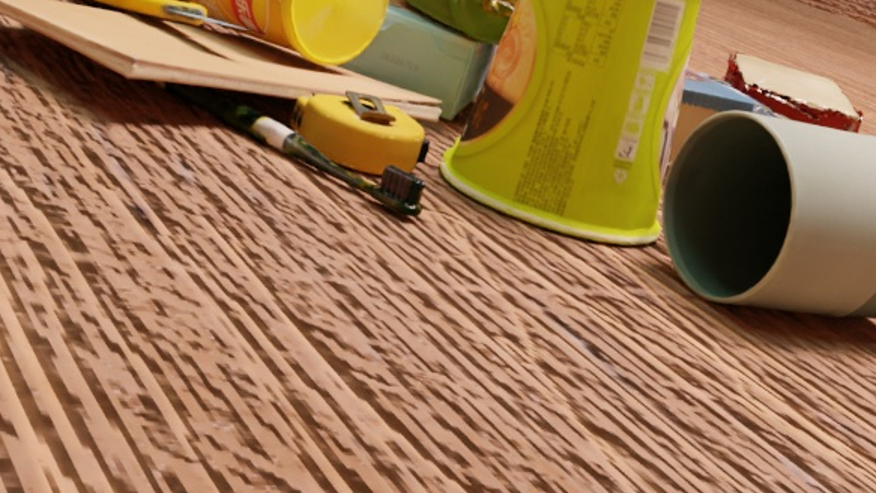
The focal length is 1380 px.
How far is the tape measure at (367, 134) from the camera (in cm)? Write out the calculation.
Opposite edges: (293, 112), (425, 152)
True size parallel to the image plane ≈ 6.5 cm
Size in the image = sqrt((425 - 293)^2 + (152 - 112)^2) = 138 px
Distance from the camera = focal length * true size / size in the image = 1380 * 6.5 / 138 = 65.0 cm
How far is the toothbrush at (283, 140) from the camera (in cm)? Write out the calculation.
Opposite edges: (167, 88), (421, 196)
True size parallel to the image plane ≈ 12.5 cm
Size in the image = sqrt((421 - 167)^2 + (196 - 88)^2) = 276 px
Distance from the camera = focal length * true size / size in the image = 1380 * 12.5 / 276 = 62.5 cm
